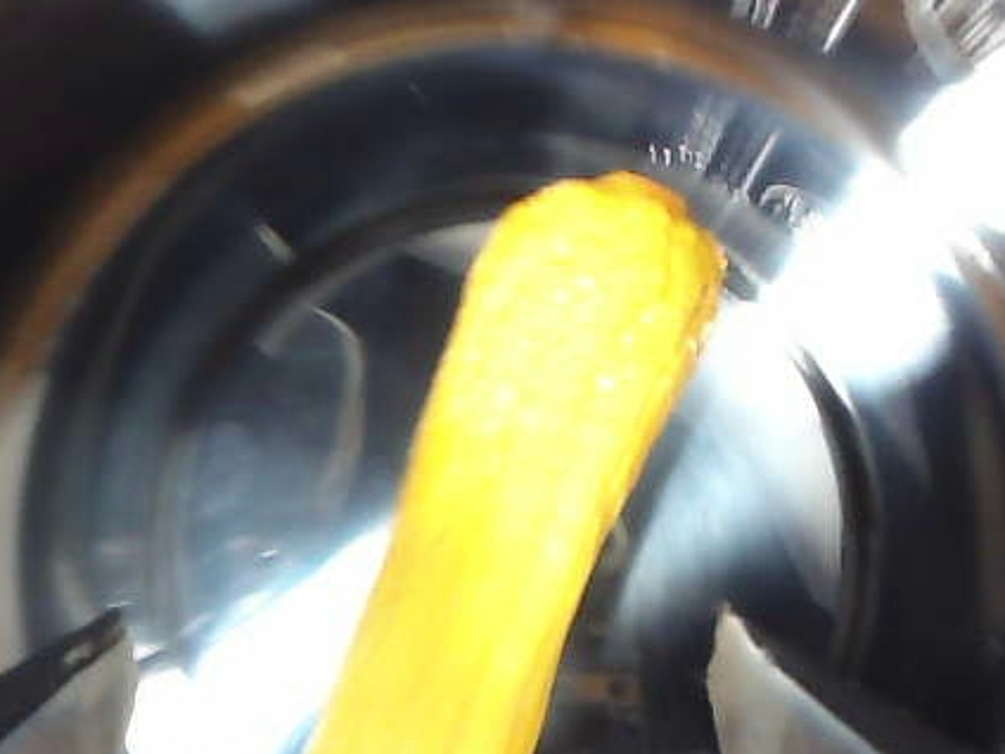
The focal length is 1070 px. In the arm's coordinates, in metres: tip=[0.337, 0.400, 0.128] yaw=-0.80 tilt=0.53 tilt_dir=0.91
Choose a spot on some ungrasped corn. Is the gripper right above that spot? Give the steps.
Ungrasped corn: at (510, 556)
Going straight down, the gripper lands at: (432, 635)
Error right in the image ≈ 0.010 m
Error up in the image ≈ 0.011 m
Image right, in the arm's axes = (cos(yaw), sin(yaw)) = (cos(-0.80), sin(-0.80)) = (0.697, -0.717)
Image up, in the arm's axes = (-sin(yaw), cos(yaw)) = (0.717, 0.697)
Move = error right · image right + error up · image up = 0.010 · (0.697, -0.717) + 0.011 · (0.717, 0.697) = (0.015, 0.000) m
Goal = tip + move = (0.337, 0.400) + (0.015, 0.000) = (0.352, 0.400) m
Length of the move = √(0.015² + 0.000²) = 0.015 m
Lined up (within 0.02 m)? 0.015 < 0.02, so yes
